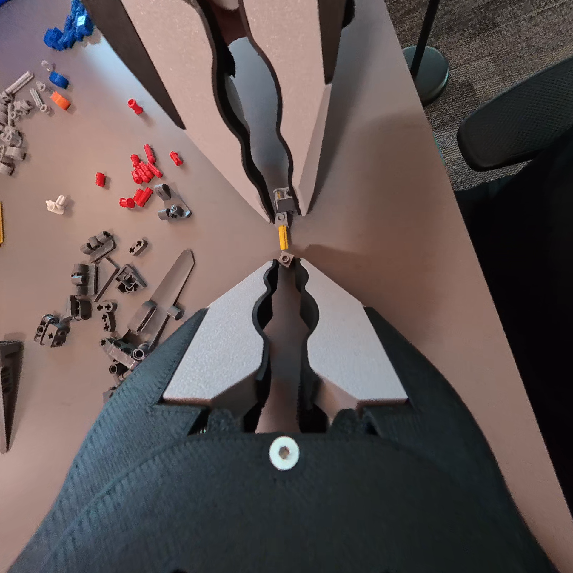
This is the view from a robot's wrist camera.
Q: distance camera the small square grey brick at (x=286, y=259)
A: That's 15.0 centimeters.
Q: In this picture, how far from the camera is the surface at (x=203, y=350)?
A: Approximately 7.7 centimeters.
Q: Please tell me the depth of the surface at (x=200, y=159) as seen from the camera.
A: Close to 18.0 centimeters.
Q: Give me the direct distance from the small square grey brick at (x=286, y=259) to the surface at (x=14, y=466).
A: Close to 26.5 centimeters.
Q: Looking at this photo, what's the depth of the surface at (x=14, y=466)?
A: Close to 18.6 centimeters.
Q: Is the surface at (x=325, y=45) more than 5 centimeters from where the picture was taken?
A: Yes
